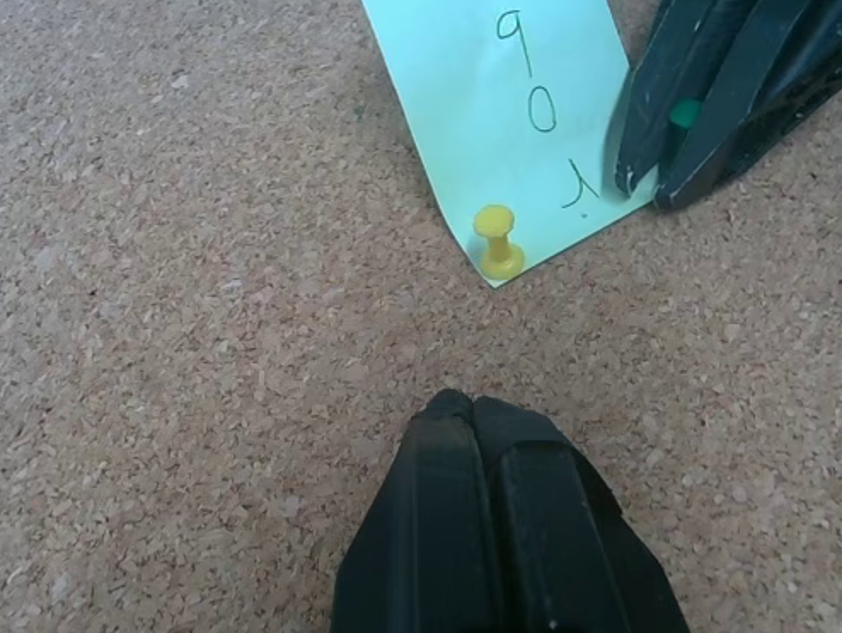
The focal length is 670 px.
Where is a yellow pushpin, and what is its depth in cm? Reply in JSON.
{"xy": [501, 263], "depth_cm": 12.1}
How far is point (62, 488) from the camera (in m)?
0.108
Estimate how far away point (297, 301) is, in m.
0.123
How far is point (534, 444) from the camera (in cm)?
8.2
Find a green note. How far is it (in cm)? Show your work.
Position in the image: (501, 45)
Edges: (409, 121), (620, 42)
Span in the image = sqrt((620 - 409)**2 + (121 - 42)**2) = 225 px
True span ~ 4.4 cm
Distance = focal length * true span / span in the image = 670 * 4.4 / 225 = 13.1 cm
